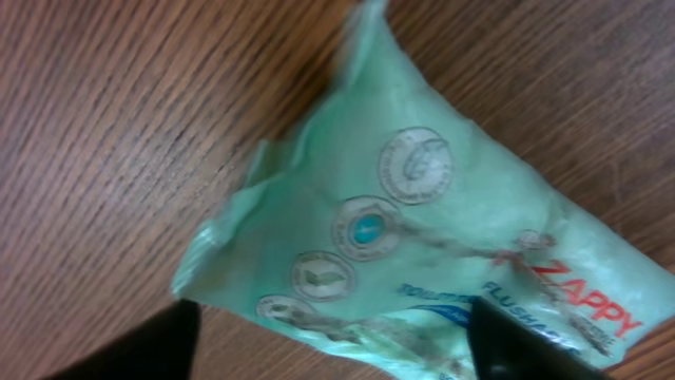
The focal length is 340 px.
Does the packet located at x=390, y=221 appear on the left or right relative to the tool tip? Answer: right
